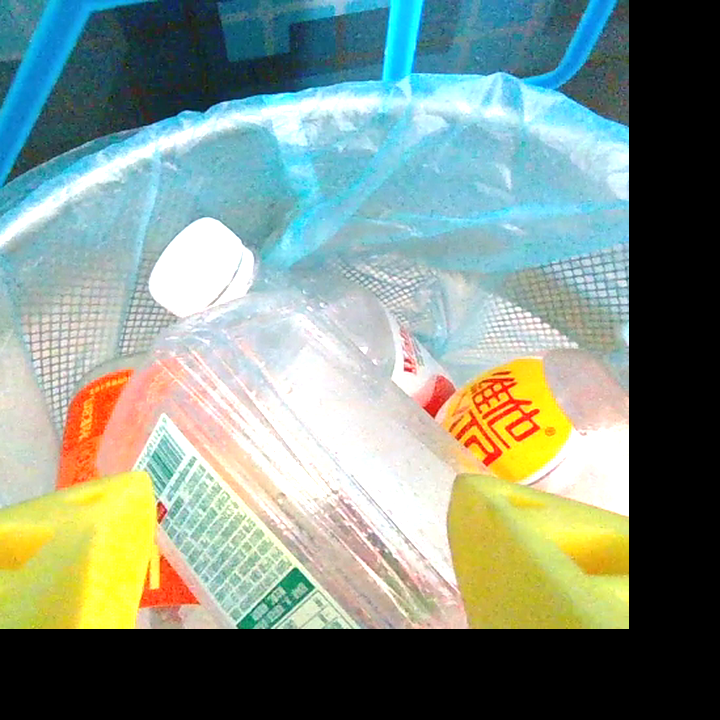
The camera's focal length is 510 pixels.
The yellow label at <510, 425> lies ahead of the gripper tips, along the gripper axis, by 3.5 centimetres.
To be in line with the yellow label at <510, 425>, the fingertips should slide 5.3 centimetres right.
